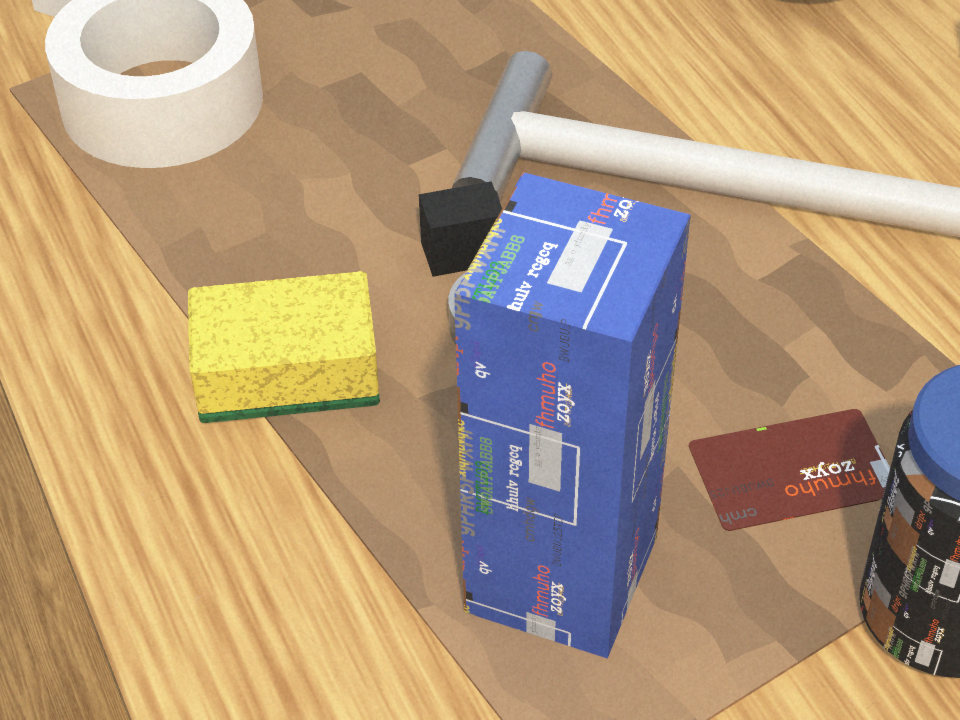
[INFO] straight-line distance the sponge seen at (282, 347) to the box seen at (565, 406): 22 cm
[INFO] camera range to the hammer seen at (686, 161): 93 cm
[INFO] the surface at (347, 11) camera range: 106 cm
